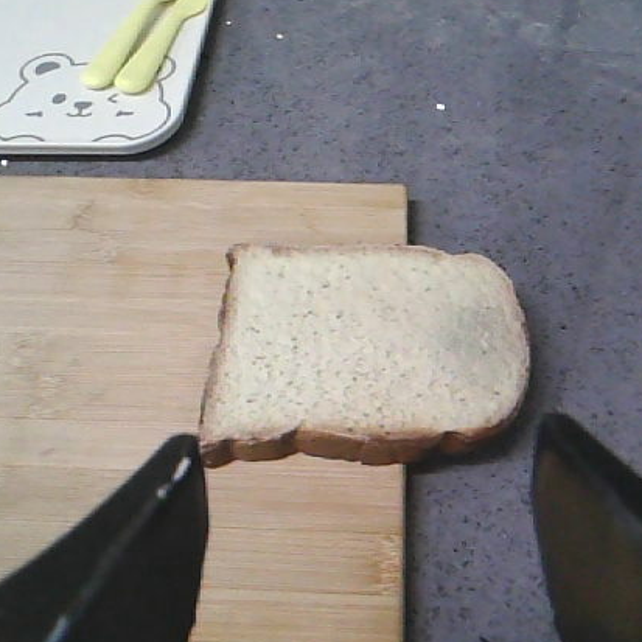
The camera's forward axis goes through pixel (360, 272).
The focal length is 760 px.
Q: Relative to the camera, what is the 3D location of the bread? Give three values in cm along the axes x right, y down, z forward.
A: (0.3, 3.5, 33.3)
